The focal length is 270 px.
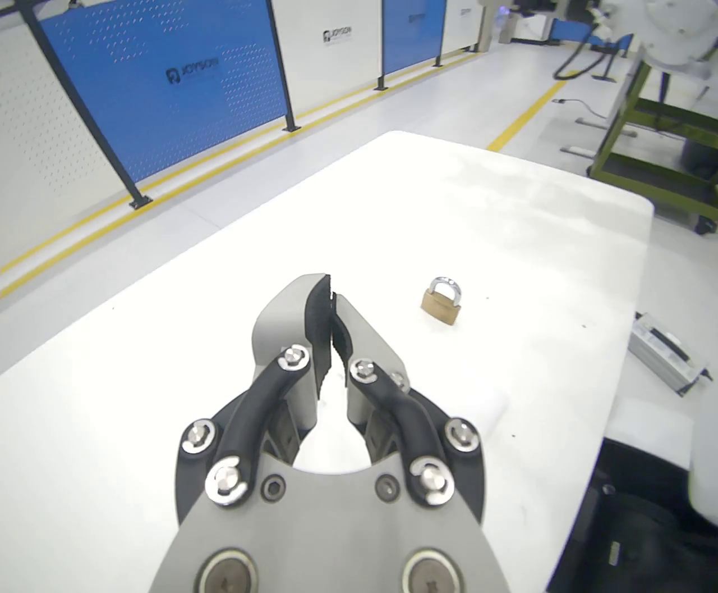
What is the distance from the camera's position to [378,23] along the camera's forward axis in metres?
2.61

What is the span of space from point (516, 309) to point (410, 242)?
7.02 inches

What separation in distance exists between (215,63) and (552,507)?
255.6 centimetres

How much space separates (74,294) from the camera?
4.193ft

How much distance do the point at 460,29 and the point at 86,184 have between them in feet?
16.59

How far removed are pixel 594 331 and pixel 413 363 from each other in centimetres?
22.6

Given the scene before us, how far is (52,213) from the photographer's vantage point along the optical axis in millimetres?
1439

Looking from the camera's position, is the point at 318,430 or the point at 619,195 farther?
the point at 619,195

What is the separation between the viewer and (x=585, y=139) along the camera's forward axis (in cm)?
207.3

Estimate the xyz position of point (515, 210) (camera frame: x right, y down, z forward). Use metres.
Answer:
(0.308, -0.156, 0.459)

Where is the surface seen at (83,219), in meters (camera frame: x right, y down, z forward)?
(-1.600, -0.499, 1.583)

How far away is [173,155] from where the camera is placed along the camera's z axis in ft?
5.92

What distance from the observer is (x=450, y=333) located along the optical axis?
31.9 cm

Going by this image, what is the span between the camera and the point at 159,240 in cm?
148.5

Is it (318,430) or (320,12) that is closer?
(318,430)

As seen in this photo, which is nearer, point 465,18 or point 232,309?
point 232,309

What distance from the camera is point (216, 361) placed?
32.1cm
